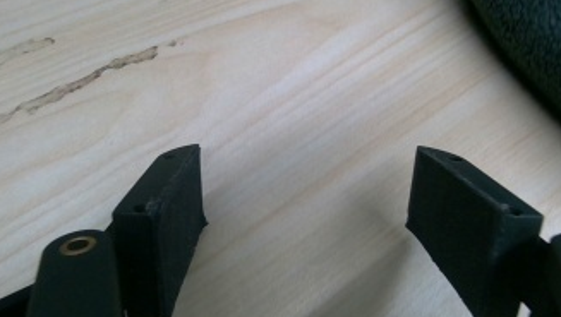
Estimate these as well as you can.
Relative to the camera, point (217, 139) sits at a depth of 4.7 in.
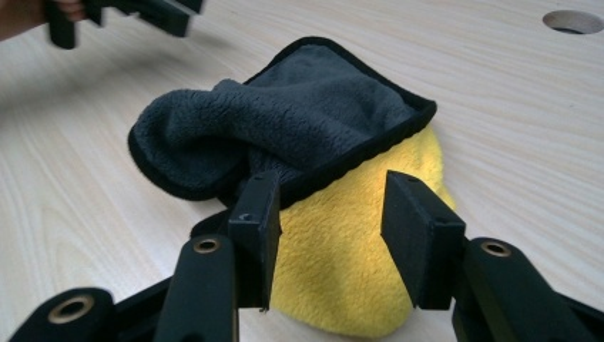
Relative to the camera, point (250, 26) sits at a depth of 14.4 in.
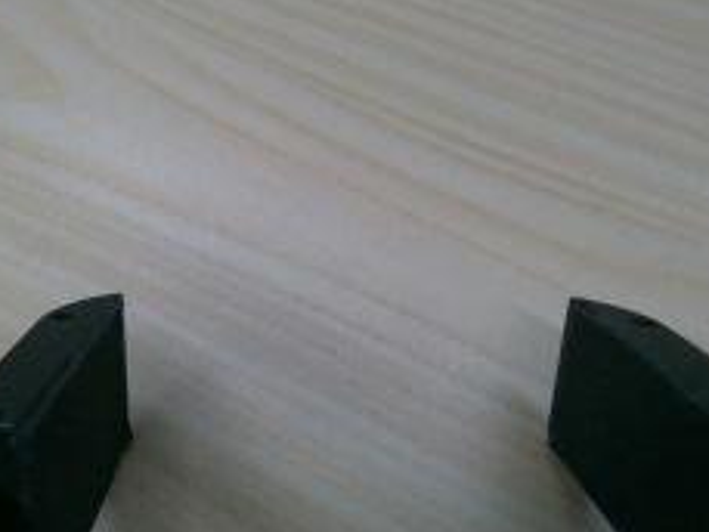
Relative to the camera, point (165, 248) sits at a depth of 4.7 in.
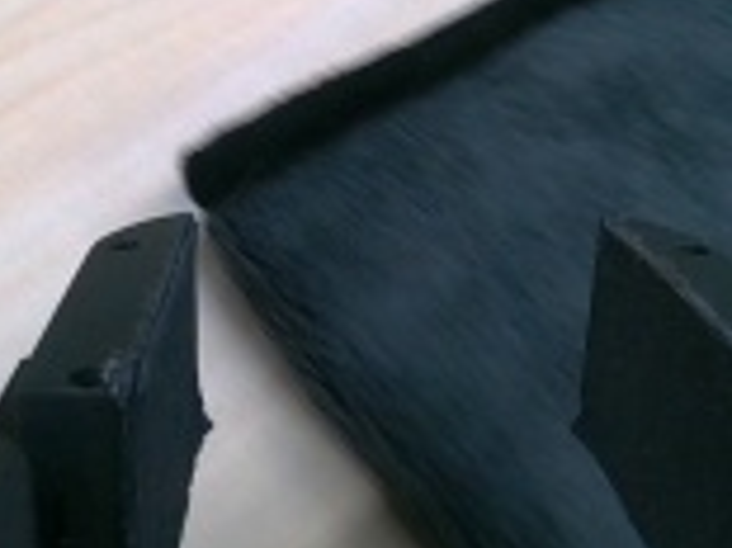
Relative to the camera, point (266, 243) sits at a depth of 6.3 in.
